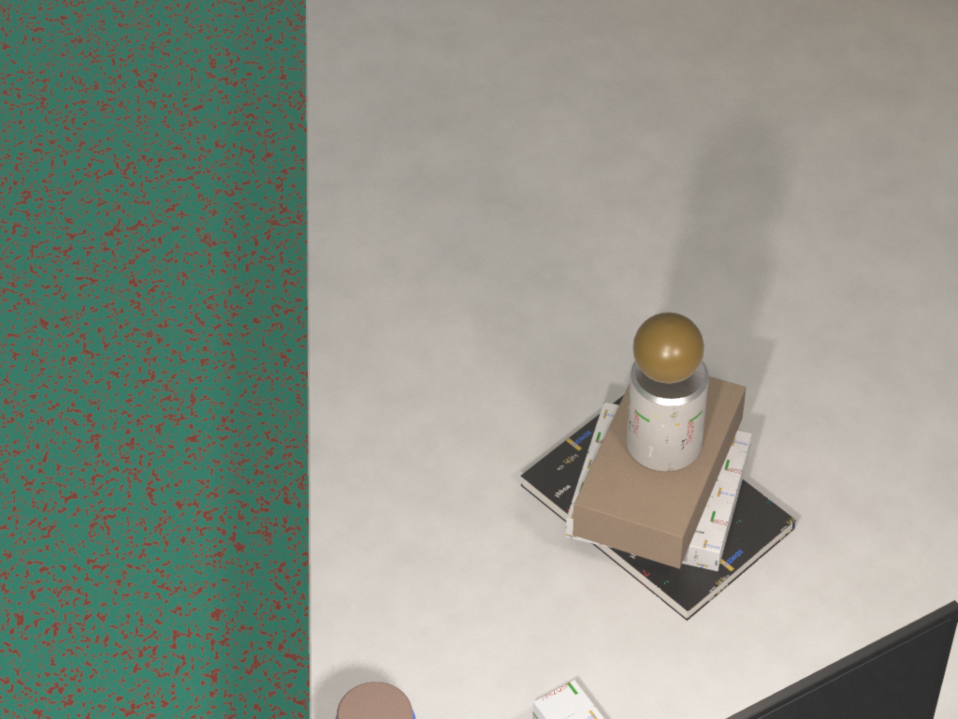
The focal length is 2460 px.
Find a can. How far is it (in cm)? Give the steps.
Pixel: (666, 419)
Opposite edges: (628, 412), (704, 417)
Span in pixels = √((704 - 628)² + (417 - 412)²) = 76 px
Physical span ≈ 7.3 cm
Depth = focal length · physical span / span in pixels = 2460 · 7.3 / 76 = 236.3 cm
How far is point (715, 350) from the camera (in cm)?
262.0
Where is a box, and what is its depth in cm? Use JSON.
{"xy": [654, 498], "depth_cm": 236.8}
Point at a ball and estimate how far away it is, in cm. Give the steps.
Pixel: (668, 347)
Opposite edges: (634, 343), (703, 351)
Span in pixels = √((703 - 634)² + (351 - 343)²) = 69 px
Physical span ≈ 6.4 cm
Depth = focal length · physical span / span in pixels = 2460 · 6.4 / 69 = 228.2 cm
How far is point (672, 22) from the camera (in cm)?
295.3
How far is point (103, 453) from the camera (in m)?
3.387
